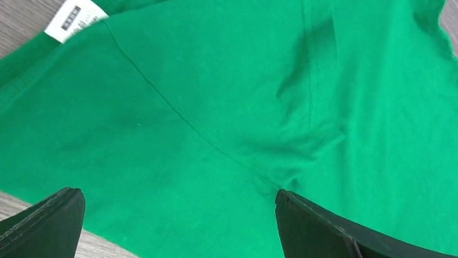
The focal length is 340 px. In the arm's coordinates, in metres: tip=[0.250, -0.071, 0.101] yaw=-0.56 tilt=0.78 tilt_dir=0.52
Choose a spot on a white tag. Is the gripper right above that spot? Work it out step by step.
White tag: pixel (78, 12)
Going straight down, the gripper lands at: (125, 160)
Error right in the picture ≈ -0.025 m
Error up in the picture ≈ 0.091 m
Picture right, in the arm's axes = (cos(yaw), sin(yaw)) = (cos(-0.56), sin(-0.56)) = (0.847, -0.531)
Picture up, in the arm's axes = (-sin(yaw), cos(yaw)) = (0.531, 0.847)
Move = error right × picture right + error up × picture up = -0.025 × (0.847, -0.531) + 0.091 × (0.531, 0.847) = (0.027, 0.090) m
Target = tip + move = (0.250, -0.071) + (0.027, 0.090) = (0.277, 0.019) m
Length of the move = √(0.027² + 0.090²) = 0.094 m
Lined up (within 0.02 m)? 0.094 ≥ 0.02, so no
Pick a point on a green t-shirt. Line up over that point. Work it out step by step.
Green t-shirt: pixel (245, 77)
Going straight down, the gripper lands at: (125, 160)
Error right in the picture ≈ 0.089 m
Error up in the picture ≈ 0.055 m
Picture right, in the arm's axes = (cos(yaw), sin(yaw)) = (cos(-0.56), sin(-0.56)) = (0.847, -0.531)
Picture up, in the arm's axes = (-sin(yaw), cos(yaw)) = (0.531, 0.847)
Move = error right × picture right + error up × picture up = 0.089 × (0.847, -0.531) + 0.055 × (0.531, 0.847) = (0.105, -0.001) m
Target = tip + move = (0.250, -0.071) + (0.105, -0.001) = (0.355, -0.072) m
Length of the move = √(0.105² + (-0.001)²) = 0.105 m
Lined up to begin with (within 0.02 m)? 0.105 ≥ 0.02, so no
